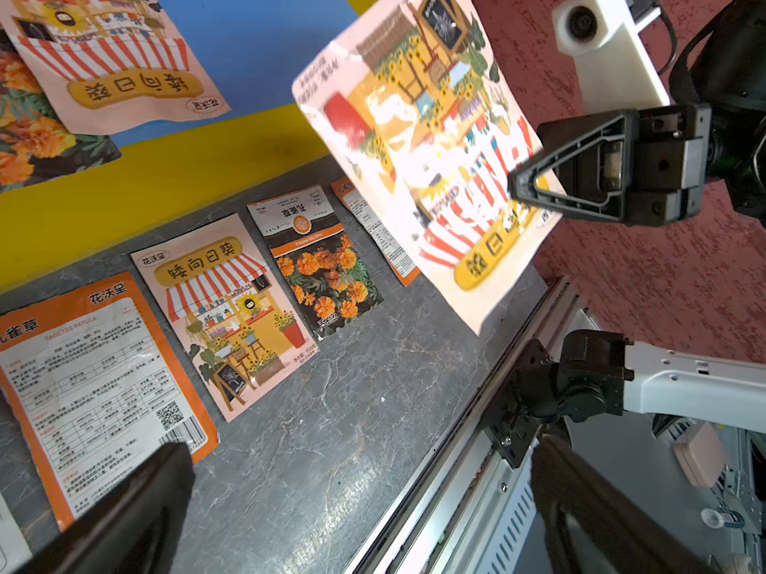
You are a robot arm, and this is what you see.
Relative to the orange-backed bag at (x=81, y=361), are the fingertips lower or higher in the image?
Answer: lower
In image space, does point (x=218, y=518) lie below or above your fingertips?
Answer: below
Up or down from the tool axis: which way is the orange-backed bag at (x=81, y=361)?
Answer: down
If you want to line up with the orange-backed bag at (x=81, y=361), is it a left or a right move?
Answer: left
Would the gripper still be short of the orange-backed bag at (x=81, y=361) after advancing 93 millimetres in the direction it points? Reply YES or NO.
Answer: YES
